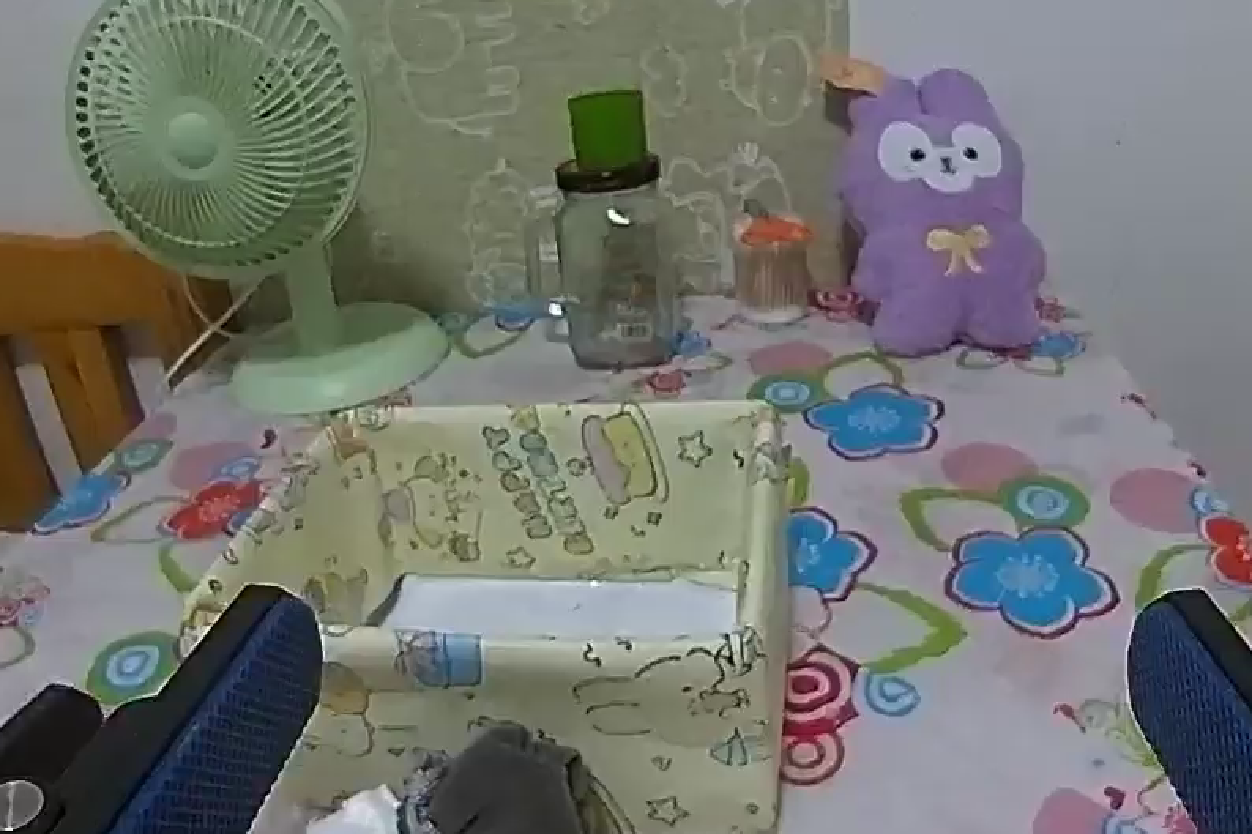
1. I'm curious how wide the small container near (614, 267) is. Tell me briefly.
Approximately 7.2 cm.
2. What is the distance between the camera and the small container near (614, 267)? Tell me briefly.
Looks like 64.9 cm.
3. Tell me how long the small container near (614, 267) is, end to end. Tell me briefly.
Probably 18.7 cm.
